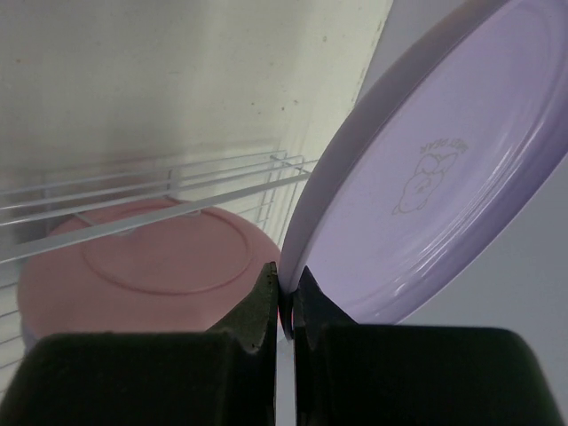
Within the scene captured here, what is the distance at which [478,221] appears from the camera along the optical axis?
22.1cm

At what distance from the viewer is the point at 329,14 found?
0.439 metres

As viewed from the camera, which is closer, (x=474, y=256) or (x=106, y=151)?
(x=474, y=256)

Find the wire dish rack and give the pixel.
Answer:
(161, 177)

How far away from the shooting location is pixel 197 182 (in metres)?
0.401

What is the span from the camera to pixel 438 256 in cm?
22.7

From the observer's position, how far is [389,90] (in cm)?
9.3

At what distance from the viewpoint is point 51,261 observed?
212mm

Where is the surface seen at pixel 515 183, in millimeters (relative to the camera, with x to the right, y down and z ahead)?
(136, -19, 208)

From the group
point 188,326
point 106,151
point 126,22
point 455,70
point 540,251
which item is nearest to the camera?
point 455,70

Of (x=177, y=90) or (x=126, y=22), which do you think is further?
(x=177, y=90)

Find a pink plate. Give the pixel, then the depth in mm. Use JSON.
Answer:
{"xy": [152, 276], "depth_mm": 216}

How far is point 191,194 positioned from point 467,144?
0.304 meters

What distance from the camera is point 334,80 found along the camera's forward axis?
0.524m

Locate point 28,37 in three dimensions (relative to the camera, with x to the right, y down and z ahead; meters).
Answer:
(-0.164, -0.112, 0.218)

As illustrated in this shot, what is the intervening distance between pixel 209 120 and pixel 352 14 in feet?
0.878

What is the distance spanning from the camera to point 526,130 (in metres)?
0.185

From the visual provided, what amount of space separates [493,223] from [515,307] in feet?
1.359

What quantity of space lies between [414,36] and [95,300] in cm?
56.8

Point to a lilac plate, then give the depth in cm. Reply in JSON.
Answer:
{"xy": [444, 196], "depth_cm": 19.8}
